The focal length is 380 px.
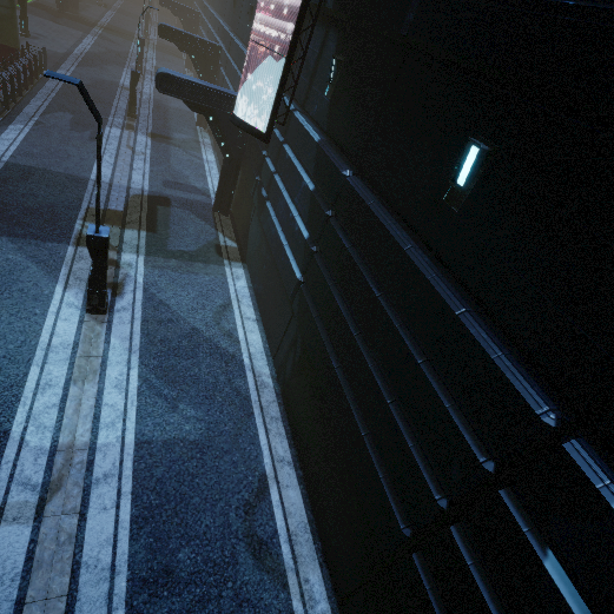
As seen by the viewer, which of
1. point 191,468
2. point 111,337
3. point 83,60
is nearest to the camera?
point 191,468

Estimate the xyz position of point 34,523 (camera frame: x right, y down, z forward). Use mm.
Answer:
(-4686, 3741, 6410)

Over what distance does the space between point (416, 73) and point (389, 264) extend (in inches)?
128

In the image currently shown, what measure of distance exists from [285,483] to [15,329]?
7.48 metres

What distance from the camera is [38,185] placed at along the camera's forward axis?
14034 millimetres

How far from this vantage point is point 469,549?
4.42 metres

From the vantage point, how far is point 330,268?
805 centimetres

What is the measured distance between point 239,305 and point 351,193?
6522 millimetres

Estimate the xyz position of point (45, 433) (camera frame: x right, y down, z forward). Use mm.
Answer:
(-5297, 2562, 7573)

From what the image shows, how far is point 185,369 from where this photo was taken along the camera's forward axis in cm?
998

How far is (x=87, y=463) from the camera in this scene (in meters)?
7.42

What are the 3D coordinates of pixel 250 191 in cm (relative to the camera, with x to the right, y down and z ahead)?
(-214, -437, 1439)

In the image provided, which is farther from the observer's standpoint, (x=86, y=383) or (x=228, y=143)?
(x=228, y=143)

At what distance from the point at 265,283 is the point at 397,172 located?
675 cm

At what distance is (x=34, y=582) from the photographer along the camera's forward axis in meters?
5.81

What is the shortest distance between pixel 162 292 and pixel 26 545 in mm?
7254

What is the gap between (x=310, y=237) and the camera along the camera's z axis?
30.6ft

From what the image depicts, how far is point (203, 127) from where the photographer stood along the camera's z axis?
84.6ft

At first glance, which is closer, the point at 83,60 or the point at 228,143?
the point at 228,143

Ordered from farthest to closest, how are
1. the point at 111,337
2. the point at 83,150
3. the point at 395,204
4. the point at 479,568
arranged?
1. the point at 83,150
2. the point at 111,337
3. the point at 395,204
4. the point at 479,568

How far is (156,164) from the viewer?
62.2 feet

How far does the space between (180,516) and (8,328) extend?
622 centimetres

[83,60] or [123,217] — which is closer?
[123,217]
